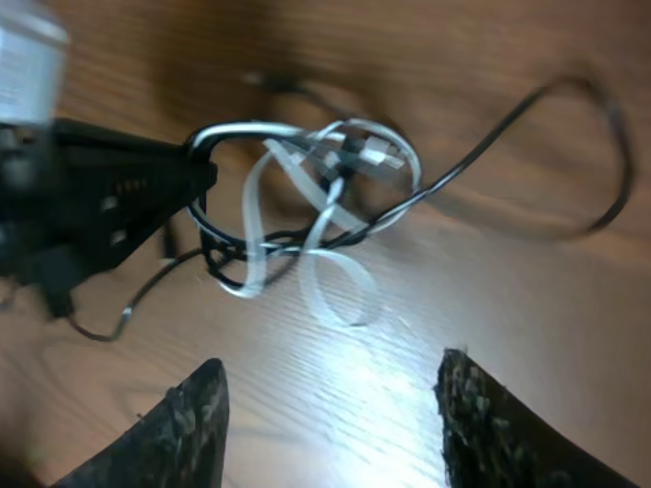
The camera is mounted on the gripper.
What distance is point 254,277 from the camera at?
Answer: From the viewpoint of this photo, point 254,277 is 31.8 cm away.
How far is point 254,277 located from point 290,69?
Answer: distance from point 254,277 to point 290,69 is roughly 14.4 cm
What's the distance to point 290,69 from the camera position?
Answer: The range from the camera to point 290,69 is 28.8 cm.
